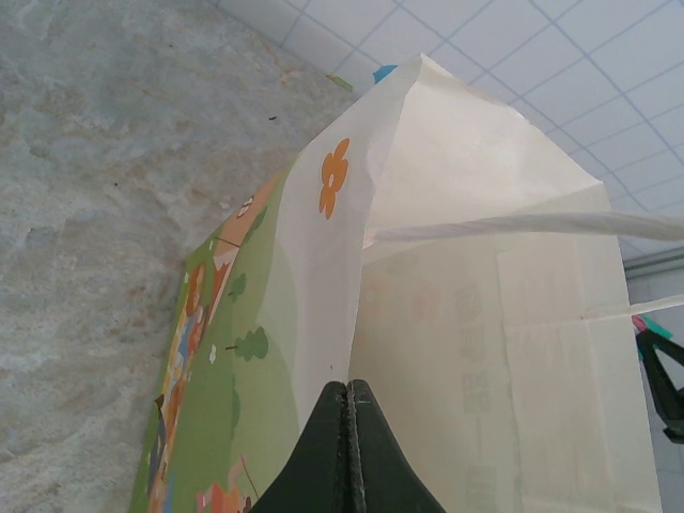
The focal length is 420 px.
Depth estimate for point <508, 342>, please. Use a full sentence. In this image, the depth of point <508, 342> is roughly 20.0 cm.
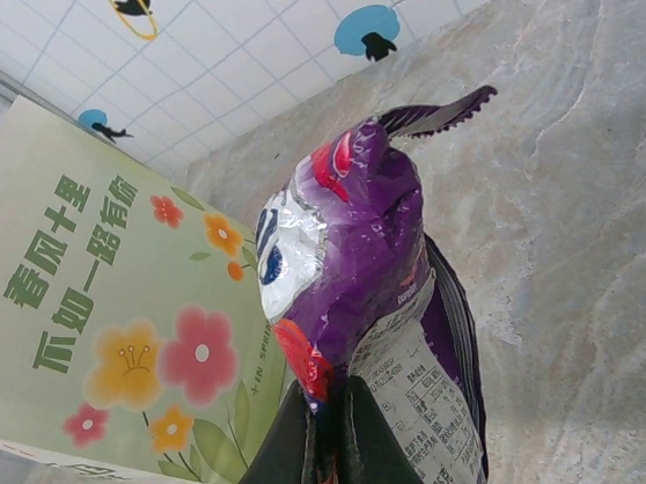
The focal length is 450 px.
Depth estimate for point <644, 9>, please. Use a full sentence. In this image, the depth of point <644, 9> is roughly 33.0 cm.
